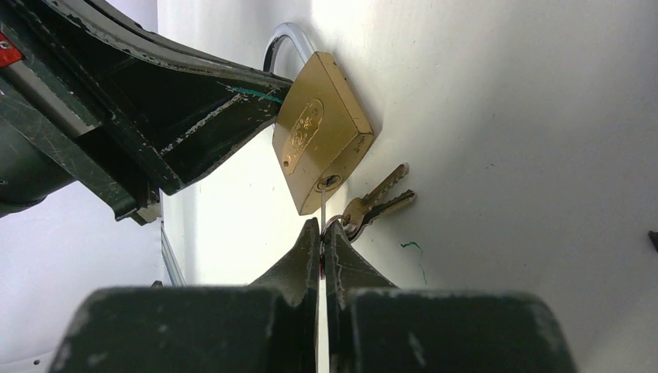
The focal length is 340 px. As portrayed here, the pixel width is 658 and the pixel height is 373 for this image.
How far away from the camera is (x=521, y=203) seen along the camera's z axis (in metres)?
0.095

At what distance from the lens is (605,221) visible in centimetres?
7.9

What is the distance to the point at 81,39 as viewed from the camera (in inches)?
4.66

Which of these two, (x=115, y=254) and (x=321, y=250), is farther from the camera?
(x=115, y=254)

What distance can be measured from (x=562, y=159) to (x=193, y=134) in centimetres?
14.7

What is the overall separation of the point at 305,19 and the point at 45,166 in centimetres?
13.8

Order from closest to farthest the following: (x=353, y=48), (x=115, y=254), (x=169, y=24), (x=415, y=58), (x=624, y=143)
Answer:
(x=624, y=143) → (x=415, y=58) → (x=353, y=48) → (x=169, y=24) → (x=115, y=254)

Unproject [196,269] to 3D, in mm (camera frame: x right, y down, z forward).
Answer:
(-181, 113, 463)

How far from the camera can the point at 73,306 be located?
0.686m

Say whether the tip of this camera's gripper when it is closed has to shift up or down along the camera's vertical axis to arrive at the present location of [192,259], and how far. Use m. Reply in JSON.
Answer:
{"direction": "down", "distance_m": 0.085}

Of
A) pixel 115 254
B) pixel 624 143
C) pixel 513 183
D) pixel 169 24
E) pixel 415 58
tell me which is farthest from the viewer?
pixel 115 254

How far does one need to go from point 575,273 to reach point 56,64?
169 millimetres

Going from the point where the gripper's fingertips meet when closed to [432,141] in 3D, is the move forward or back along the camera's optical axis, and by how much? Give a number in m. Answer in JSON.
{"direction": "back", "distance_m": 0.030}

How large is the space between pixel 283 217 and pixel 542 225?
0.523ft

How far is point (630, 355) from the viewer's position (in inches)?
3.06

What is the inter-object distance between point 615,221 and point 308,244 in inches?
3.18

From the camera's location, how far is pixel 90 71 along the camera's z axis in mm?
121

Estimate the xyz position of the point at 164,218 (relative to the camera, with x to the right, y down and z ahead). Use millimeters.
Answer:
(-328, 63, 675)

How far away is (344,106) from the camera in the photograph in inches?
5.43

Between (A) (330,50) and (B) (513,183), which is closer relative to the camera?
(B) (513,183)

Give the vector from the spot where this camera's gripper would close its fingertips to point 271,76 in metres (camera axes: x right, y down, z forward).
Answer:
(-0.027, -0.075, 0.026)

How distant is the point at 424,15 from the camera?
4.63 inches

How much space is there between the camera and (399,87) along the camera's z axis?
0.426 feet

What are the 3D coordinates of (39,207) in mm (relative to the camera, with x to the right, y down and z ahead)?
(-514, 34, 592)

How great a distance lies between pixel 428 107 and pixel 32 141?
0.455 ft

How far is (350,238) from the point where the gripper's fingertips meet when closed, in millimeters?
14

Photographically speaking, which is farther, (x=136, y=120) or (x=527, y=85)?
(x=136, y=120)
